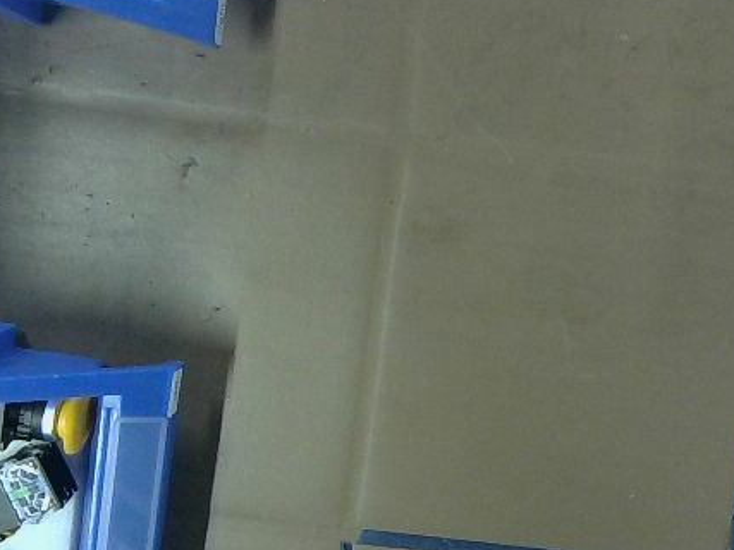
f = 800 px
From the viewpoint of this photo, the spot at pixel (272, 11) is 445 millimeters away.
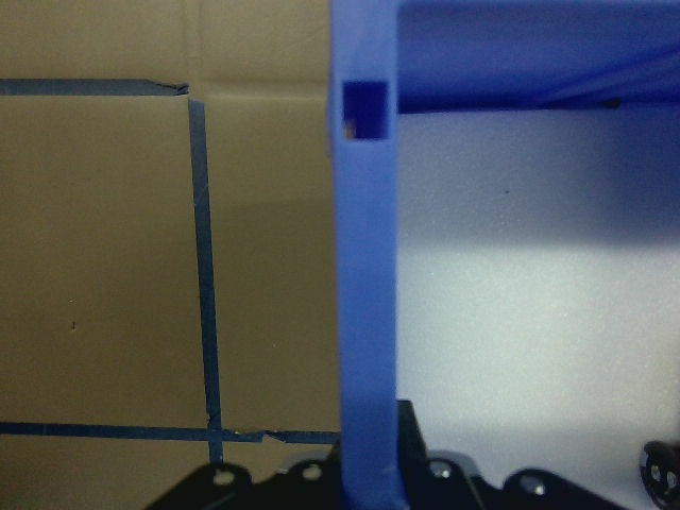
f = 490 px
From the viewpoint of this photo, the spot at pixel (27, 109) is 313 millimeters away.
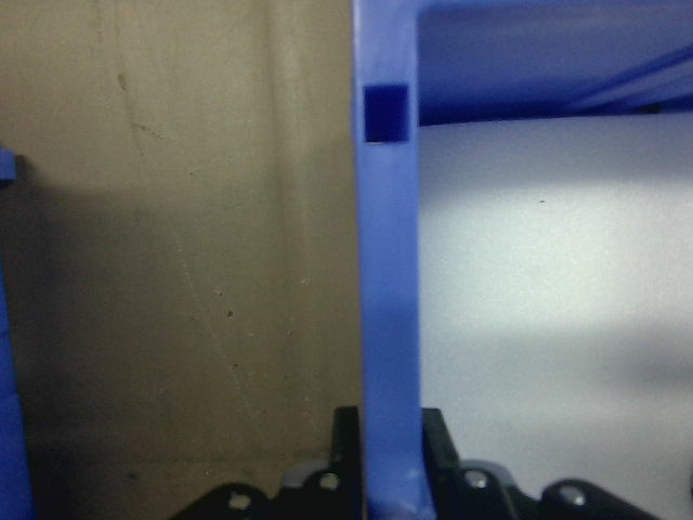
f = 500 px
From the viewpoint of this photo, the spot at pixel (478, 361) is 238 millimeters away.
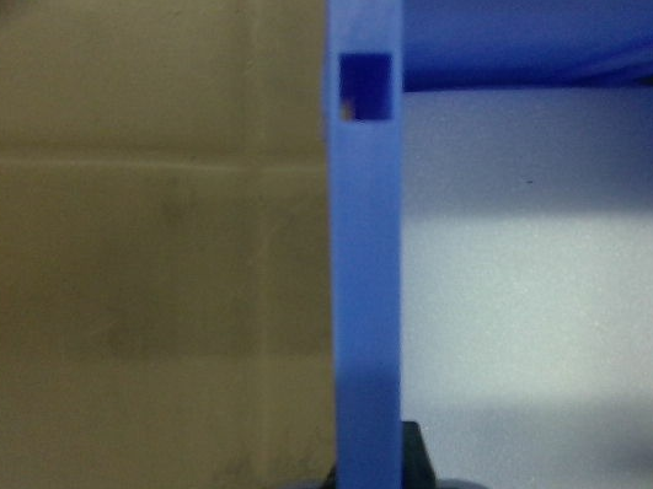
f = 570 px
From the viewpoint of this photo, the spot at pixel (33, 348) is 364 millimeters away.
